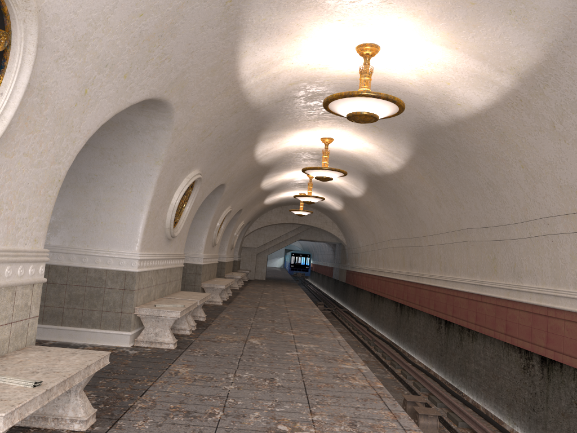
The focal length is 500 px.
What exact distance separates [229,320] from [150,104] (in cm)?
552

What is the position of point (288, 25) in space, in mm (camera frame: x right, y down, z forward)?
(3, -2042, 5334)

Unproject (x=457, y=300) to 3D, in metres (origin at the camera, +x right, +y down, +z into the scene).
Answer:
(3.45, 1.72, 10.19)

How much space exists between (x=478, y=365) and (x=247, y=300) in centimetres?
714

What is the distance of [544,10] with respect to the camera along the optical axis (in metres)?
4.49

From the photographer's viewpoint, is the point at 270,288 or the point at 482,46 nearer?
the point at 482,46

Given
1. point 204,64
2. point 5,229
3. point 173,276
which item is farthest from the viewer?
point 173,276

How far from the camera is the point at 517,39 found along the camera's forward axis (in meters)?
5.04

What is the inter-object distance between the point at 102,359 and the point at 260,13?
342 centimetres

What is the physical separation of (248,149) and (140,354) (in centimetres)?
510

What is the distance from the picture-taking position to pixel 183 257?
31.9 feet

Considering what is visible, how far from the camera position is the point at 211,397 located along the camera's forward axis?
15.0 feet

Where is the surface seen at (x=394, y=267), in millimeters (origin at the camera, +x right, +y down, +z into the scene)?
(3329, 1607, 15744)

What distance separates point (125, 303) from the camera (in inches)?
257

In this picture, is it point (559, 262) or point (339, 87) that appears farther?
point (339, 87)

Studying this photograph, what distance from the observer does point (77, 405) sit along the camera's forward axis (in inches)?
140

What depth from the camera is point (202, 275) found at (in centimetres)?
1264

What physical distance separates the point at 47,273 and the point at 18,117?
3984 mm

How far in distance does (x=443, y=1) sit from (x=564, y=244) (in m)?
3.55

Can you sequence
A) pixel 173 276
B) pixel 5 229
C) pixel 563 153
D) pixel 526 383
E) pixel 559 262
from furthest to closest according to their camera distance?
pixel 173 276
pixel 526 383
pixel 559 262
pixel 563 153
pixel 5 229

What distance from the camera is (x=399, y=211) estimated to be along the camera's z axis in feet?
44.4

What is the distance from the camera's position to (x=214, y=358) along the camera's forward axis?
6258 millimetres

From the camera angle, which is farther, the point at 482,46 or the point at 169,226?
the point at 169,226
